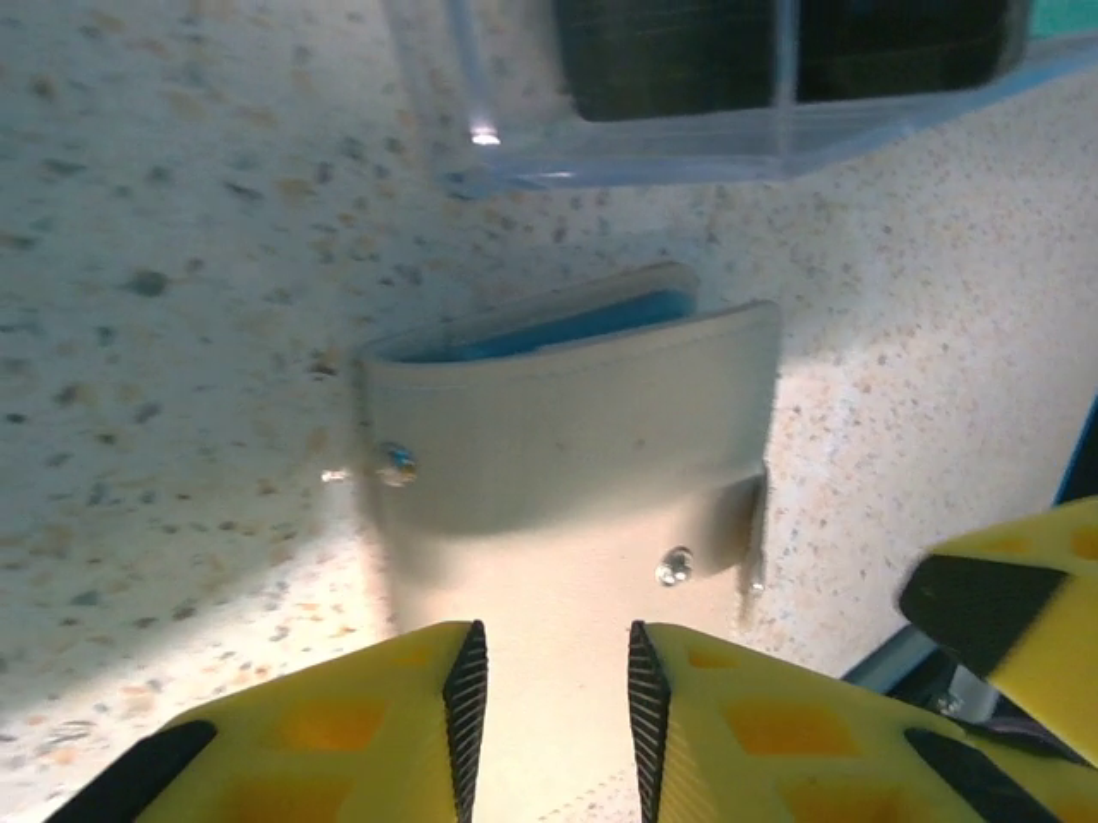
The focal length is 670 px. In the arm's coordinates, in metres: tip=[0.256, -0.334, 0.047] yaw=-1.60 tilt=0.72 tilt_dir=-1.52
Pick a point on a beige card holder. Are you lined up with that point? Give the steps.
Beige card holder: pixel (570, 492)
Spot straight below the gripper: (473, 583)
Error right in the image ≈ 0.018 m
Error up in the image ≈ 0.013 m
Image right, in the arm's axes = (cos(yaw), sin(yaw)) = (cos(-1.60), sin(-1.60)) = (-0.029, -1.000)
Image up, in the arm's axes = (-sin(yaw), cos(yaw)) = (1.000, -0.029)
Move = error right × image right + error up × image up = 0.018 × (-0.029, -1.000) + 0.013 × (1.000, -0.029) = (0.012, -0.018) m
Goal = tip + move = (0.256, -0.334) + (0.012, -0.018) = (0.268, -0.352) m
Length of the move = √(0.012² + (-0.018)²) = 0.022 m
Lined up (within 0.02 m)? 0.022 ≥ 0.02, so no
